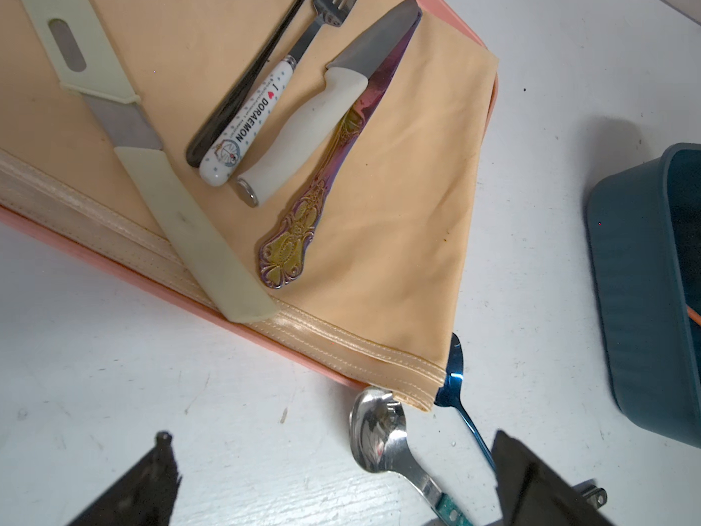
Prompt: Compute the depth difference, pixel [592, 402] minus the silver spoon at [377, 432]. (Unit: centimetres)
Response: ~11.3 cm.

Prompt: How far is pixel [428, 328] from me, looking through this camera (centimetres)?
Response: ~20.2 cm.

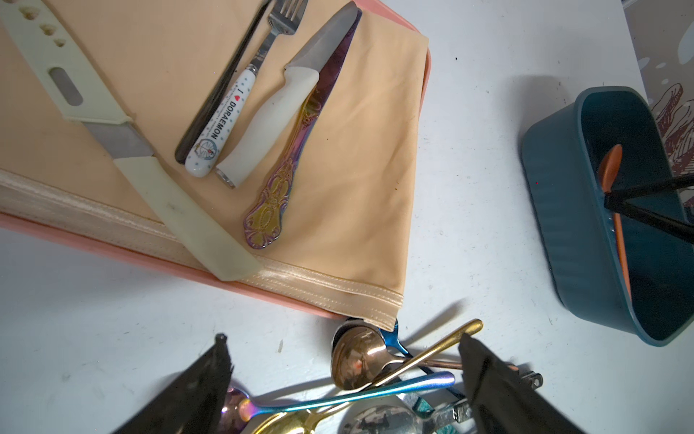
Prompt: Compute the depth difference, pixel [438, 16] minus pixel [268, 194]. (Unit: centimetres)
Response: ~9.9 cm.

Prompt: How far is the peach cloth at [338, 187] from me, looking through this camera (centimetres)?
Response: ~20.1 cm.

